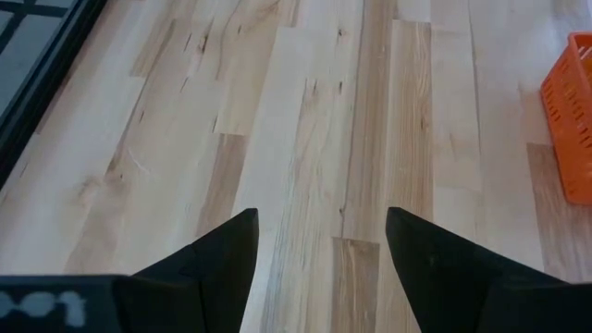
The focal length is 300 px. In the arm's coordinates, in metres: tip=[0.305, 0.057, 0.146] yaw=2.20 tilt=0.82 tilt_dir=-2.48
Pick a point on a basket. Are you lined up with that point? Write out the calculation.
Basket: pixel (566, 91)
Where the gripper would land if lowered straight down: (318, 276)
Error right in the image ≈ 0.222 m
Error up in the image ≈ 0.147 m
Image right, in the arm's axes = (cos(yaw), sin(yaw)) = (cos(2.20), sin(2.20)) = (-0.589, 0.808)
Image up, in the arm's axes = (-sin(yaw), cos(yaw)) = (-0.808, -0.589)
Move = error right × image right + error up × image up = 0.222 × (-0.589, 0.808) + 0.147 × (-0.808, -0.589) = (-0.250, 0.093) m
New position = tip + move = (0.305, 0.057) + (-0.250, 0.093) = (0.055, 0.150) m
Distance to move = √((-0.250)² + 0.093²) = 0.267 m
Lined up (within 0.02 m)? 0.267 ≥ 0.02, so no
